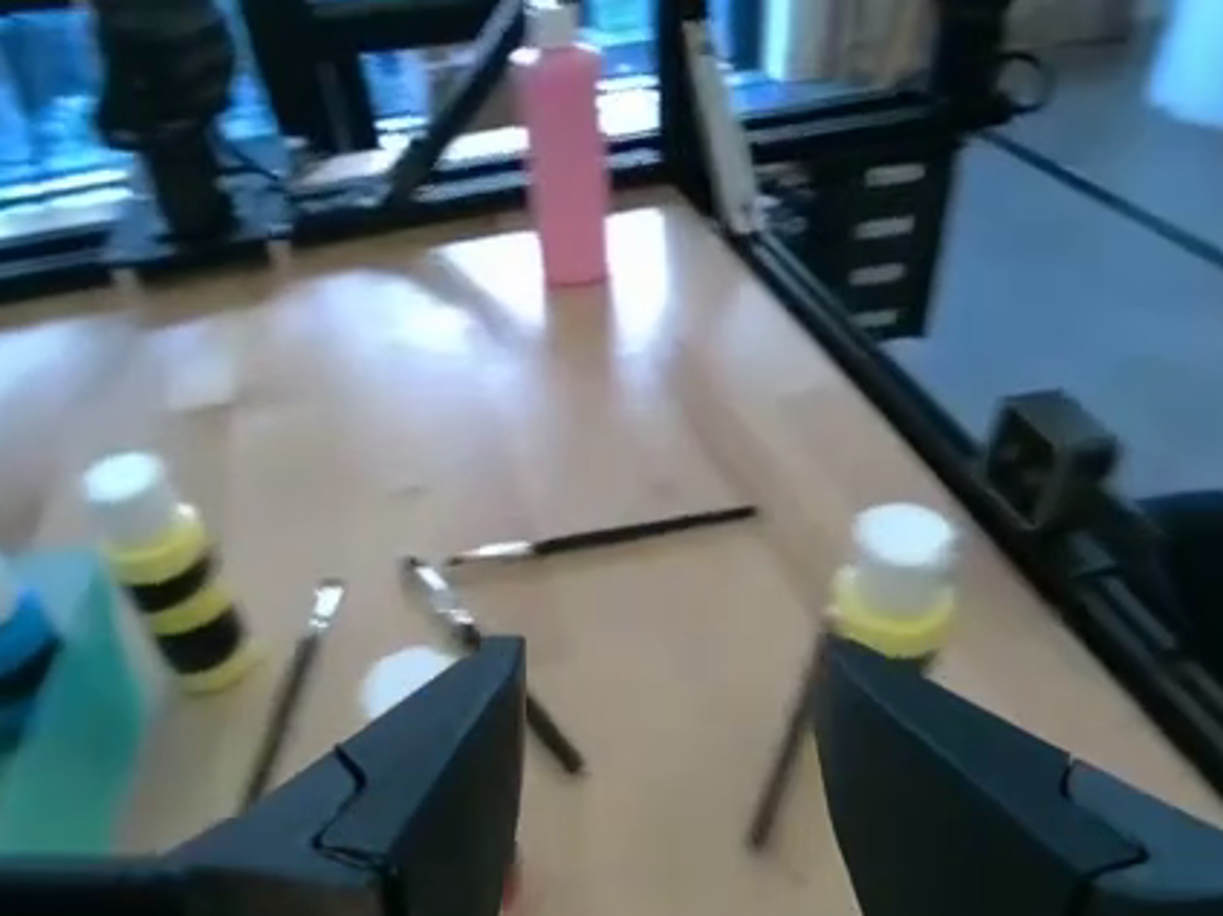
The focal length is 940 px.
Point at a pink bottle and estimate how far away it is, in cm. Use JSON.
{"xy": [556, 62], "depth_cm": 52.3}
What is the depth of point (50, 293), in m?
0.657
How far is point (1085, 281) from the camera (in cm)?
223.9
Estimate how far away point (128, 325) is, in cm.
61.2
